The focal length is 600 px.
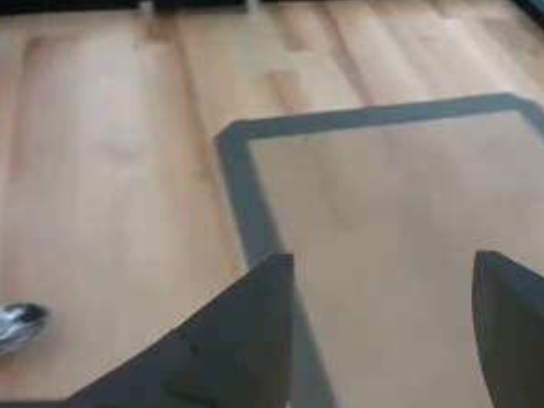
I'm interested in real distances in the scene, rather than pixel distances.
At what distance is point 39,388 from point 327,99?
0.314 meters

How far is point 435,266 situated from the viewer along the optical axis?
1.272ft

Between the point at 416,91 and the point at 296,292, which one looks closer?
the point at 296,292

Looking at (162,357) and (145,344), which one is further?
(145,344)

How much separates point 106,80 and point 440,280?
0.324 metres

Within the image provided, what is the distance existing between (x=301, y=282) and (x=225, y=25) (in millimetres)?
327

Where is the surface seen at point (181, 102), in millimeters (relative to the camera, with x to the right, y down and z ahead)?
(-73, -84, 504)

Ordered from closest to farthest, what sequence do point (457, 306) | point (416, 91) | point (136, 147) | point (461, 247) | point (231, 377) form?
point (231, 377) → point (457, 306) → point (461, 247) → point (136, 147) → point (416, 91)

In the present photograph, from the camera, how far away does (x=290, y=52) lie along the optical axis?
0.569 metres

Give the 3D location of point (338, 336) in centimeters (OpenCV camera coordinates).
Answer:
(3.9, 7.6, 34.8)

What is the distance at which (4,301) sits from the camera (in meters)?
0.360

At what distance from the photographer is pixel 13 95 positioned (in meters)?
0.501

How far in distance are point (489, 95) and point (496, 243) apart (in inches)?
7.41

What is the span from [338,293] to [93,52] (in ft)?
1.085

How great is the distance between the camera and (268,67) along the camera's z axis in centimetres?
54.8

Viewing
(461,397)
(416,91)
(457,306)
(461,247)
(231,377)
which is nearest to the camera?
(231,377)

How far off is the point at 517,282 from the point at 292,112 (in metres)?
0.422

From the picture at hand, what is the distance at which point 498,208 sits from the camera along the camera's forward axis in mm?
427

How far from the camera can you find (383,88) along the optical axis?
1.747 feet

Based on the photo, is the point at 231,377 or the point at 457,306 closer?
the point at 231,377

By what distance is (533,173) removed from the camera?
1.502 ft

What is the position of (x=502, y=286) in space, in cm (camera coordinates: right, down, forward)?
(3.5, 1.2, 8.8)

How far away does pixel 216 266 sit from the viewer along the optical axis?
1.257 ft
